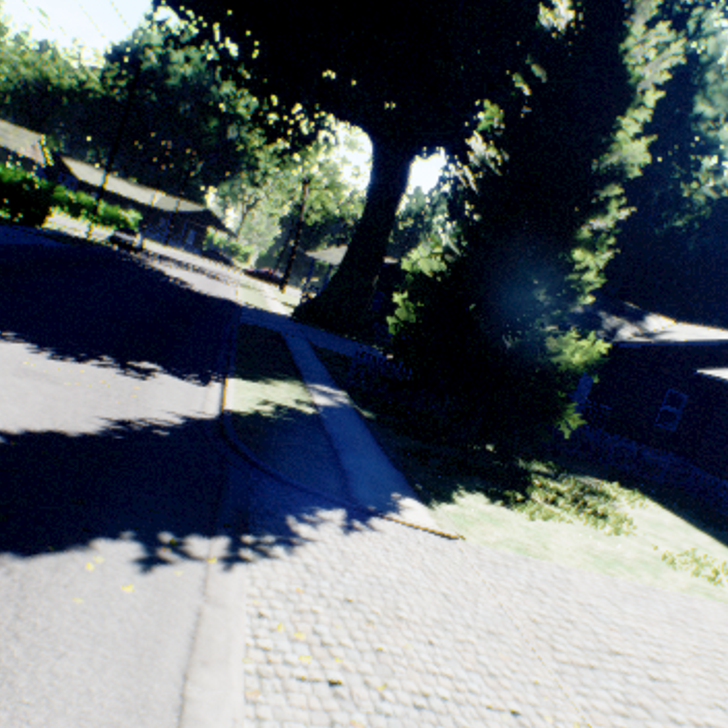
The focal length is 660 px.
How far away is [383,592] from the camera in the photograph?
711 centimetres

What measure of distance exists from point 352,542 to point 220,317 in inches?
864

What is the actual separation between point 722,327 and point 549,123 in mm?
38257

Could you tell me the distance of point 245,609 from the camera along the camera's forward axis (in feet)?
19.8

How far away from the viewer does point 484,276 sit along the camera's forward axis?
16577 mm

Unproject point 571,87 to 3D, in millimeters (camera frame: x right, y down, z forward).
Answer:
(5204, -6837, 16102)

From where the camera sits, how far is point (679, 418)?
25.5 meters

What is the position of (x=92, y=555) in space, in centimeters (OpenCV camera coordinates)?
(-239, 172, 622)

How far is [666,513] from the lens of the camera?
18050 mm

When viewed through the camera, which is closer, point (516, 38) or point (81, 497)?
point (81, 497)

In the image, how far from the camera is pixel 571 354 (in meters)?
16.6

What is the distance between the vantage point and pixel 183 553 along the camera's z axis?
676cm

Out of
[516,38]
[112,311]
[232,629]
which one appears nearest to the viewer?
[232,629]

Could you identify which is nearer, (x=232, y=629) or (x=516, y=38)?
(x=232, y=629)

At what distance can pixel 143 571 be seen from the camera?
6.19 meters

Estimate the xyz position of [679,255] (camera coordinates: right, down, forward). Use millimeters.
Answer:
(21076, -7220, 42042)

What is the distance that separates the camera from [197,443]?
10488 millimetres

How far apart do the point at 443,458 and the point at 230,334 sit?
40.3ft

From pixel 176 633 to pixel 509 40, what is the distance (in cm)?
3470

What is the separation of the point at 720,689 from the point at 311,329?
32990 mm

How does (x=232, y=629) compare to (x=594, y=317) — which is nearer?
(x=232, y=629)

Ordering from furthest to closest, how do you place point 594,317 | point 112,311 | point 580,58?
point 594,317, point 112,311, point 580,58

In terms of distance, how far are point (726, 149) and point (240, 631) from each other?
41.1 meters
